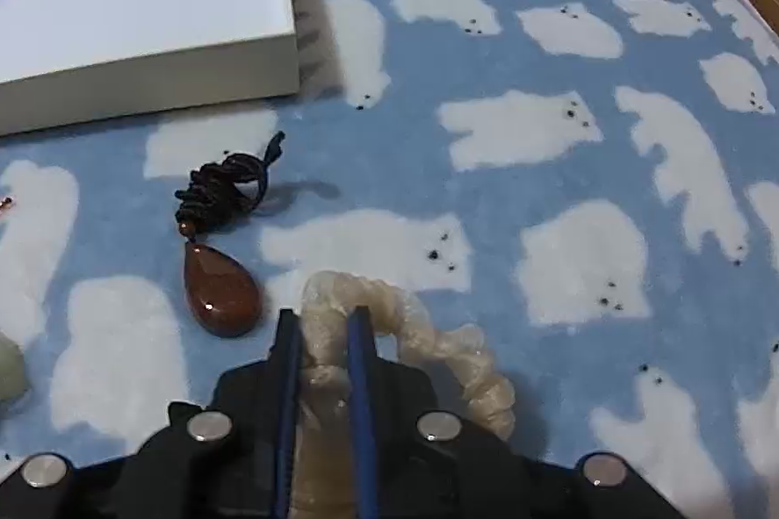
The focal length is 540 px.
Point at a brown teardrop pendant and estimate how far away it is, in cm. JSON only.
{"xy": [223, 296], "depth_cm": 17.7}
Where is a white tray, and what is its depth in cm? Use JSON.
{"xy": [184, 23], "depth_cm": 28.9}
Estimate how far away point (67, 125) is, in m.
0.243
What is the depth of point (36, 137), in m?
0.239
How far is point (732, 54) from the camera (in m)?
0.260
